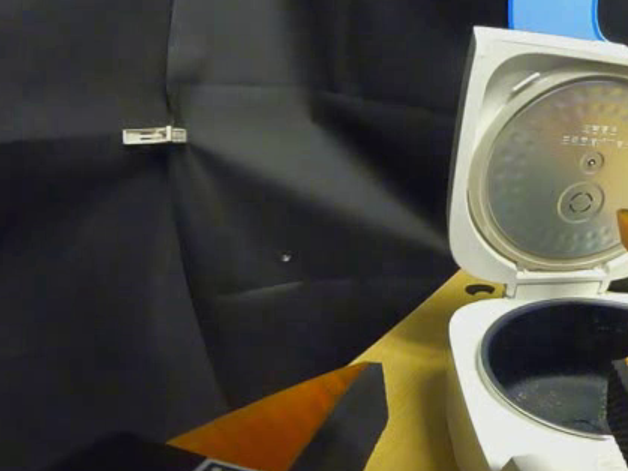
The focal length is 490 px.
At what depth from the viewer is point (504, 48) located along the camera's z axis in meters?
0.281

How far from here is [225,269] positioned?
0.749 m

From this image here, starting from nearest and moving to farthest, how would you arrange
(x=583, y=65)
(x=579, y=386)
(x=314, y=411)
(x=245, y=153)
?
(x=314, y=411), (x=583, y=65), (x=579, y=386), (x=245, y=153)

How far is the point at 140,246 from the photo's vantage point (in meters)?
0.651

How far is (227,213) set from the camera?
0.733m

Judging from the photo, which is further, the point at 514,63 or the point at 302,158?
the point at 302,158

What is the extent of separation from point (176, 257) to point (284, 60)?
1.186ft

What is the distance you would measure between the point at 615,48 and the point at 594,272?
0.243 metres

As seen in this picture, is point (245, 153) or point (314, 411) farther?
point (245, 153)

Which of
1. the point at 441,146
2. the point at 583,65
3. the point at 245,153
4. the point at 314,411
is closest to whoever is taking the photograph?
the point at 314,411

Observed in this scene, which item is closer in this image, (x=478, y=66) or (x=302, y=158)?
(x=478, y=66)

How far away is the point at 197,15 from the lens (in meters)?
0.616

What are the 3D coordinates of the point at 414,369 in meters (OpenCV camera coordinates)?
(0.101, 0.172, 0.517)

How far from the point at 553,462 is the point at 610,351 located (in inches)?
10.61

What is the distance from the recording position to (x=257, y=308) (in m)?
0.778

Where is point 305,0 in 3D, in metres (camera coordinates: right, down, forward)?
(-0.037, -0.381, 0.637)

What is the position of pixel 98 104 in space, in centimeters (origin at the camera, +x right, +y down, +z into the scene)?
(-28.7, -16.2, 54.9)

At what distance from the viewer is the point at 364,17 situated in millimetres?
604

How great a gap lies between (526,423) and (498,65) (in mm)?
272

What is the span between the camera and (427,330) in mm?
592

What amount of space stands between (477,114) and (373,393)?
0.806 ft

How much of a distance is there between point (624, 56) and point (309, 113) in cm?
51.1

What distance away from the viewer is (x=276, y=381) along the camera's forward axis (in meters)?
0.830
